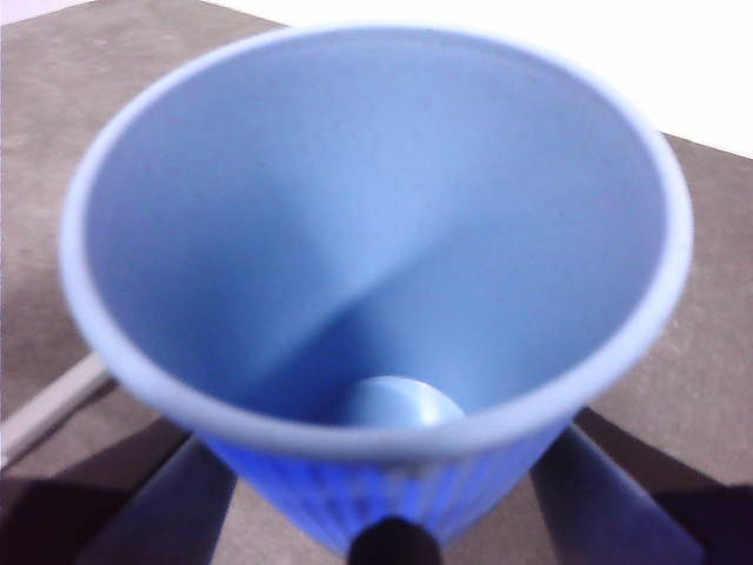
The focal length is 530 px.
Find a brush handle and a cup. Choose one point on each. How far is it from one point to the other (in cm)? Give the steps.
Brush handle: at (47, 411), depth ≈ 30.3 cm
Cup: at (377, 237), depth ≈ 12.1 cm
Difference in the image plane ≈ 20.8 cm
Depth difference = 30.3 − 12.1 = 18.2 cm
Total distance = √(difference in the image plane² + depth difference²) = √(20.8² + 18.2²) = 27.6 cm
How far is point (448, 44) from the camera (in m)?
0.092
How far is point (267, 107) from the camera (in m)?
0.096
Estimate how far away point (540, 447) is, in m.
0.067
